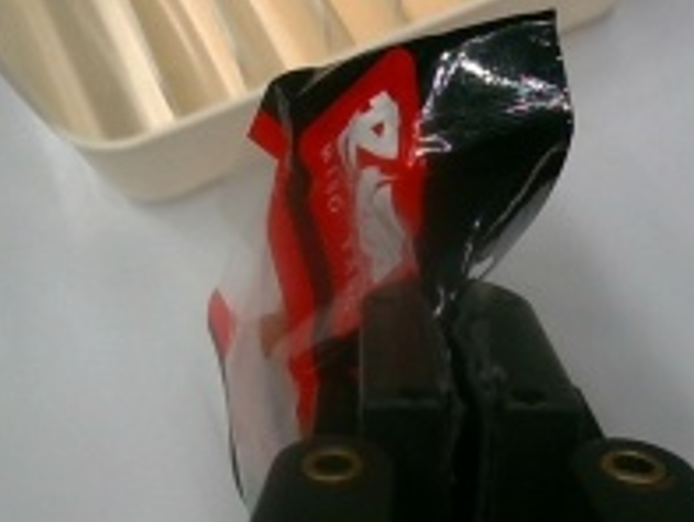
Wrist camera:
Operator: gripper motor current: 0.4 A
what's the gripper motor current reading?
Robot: The gripper motor current reads 0.4 A.
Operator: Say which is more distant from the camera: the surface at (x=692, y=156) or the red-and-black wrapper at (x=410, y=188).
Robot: surface at (x=692, y=156)
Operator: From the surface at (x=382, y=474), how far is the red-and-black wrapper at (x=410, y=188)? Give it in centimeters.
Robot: 4.5
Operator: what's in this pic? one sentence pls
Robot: A black gripper is holding a shiny, crinkled wrapper over a pale surface, with part of a cream ribbed container behind it.
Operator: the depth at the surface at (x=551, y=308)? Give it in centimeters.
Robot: 26.0
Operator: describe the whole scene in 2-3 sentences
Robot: Two dark gripper jaws with brass-colored rings near them are pinching a glossy red and black packet that has white lettering and a clear-looking section. Behind it, at the top of the view, is a cream-colored container with a ribbed interior. Everything sits over a plain whitish-grey surface.
